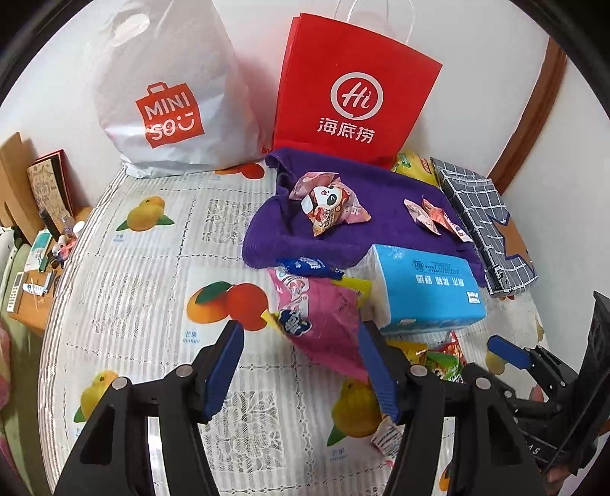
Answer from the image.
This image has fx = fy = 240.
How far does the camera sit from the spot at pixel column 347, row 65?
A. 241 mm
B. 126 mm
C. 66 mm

A

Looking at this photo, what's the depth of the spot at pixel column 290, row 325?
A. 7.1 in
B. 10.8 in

A

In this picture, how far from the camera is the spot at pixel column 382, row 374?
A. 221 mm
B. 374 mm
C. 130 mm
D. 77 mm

D

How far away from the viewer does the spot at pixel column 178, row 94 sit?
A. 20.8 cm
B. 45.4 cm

A

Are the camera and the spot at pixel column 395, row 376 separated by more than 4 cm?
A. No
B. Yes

B

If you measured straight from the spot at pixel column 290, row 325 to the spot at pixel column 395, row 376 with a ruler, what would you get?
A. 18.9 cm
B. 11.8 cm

B

